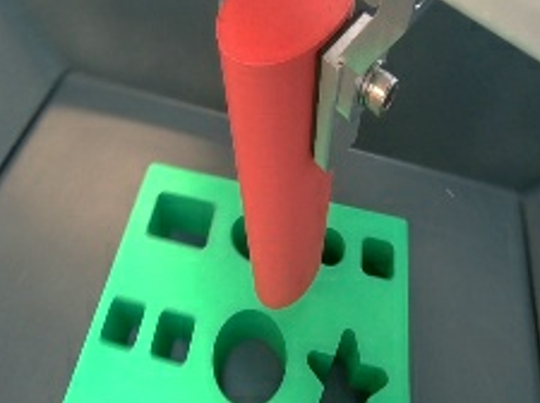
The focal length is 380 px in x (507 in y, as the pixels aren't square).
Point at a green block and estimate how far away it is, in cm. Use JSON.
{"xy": [150, 397], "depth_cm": 24.8}
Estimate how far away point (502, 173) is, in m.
0.377
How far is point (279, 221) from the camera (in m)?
0.156
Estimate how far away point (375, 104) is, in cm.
10.5
